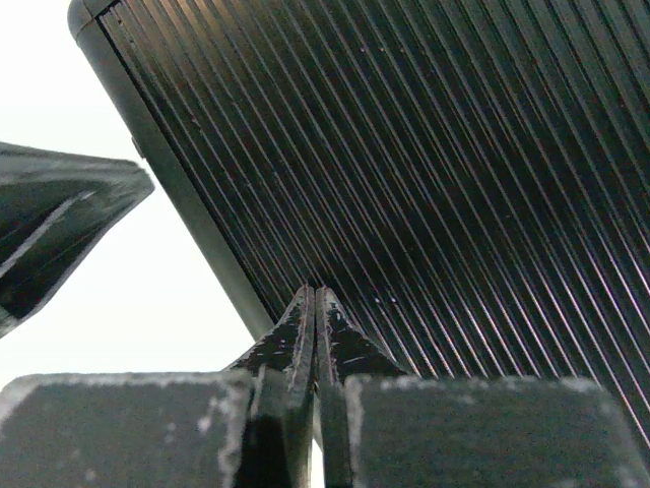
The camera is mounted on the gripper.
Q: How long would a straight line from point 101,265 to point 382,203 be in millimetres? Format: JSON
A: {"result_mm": 185}
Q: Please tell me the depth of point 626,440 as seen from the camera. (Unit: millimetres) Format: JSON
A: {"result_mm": 31}
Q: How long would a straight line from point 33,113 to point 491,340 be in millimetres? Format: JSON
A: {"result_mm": 258}
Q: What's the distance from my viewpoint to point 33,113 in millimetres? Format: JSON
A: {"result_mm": 238}
